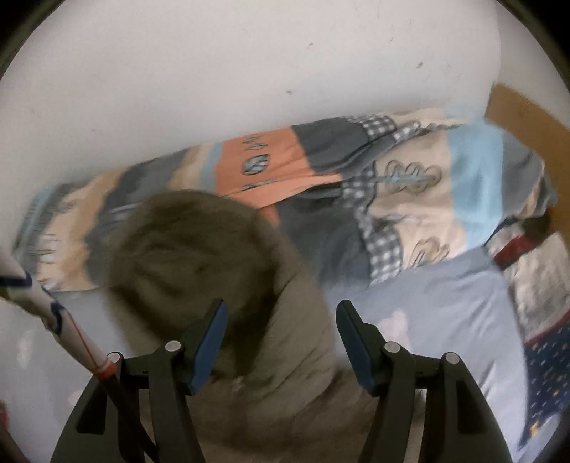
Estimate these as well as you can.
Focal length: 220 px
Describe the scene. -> A blurry olive-brown garment lies on a pale bed sheet in front of the gripper's two black fingers. Behind it is a folded, multicoloured striped cover with patterned patches, against a plain light wall. More patterned fabric is visible at the right edge.
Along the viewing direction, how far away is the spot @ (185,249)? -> 216 mm
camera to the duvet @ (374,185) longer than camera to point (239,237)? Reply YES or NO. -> YES
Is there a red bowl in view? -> No, there is no bowl of any kind in view.
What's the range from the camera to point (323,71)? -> 490 mm
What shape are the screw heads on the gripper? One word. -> Round
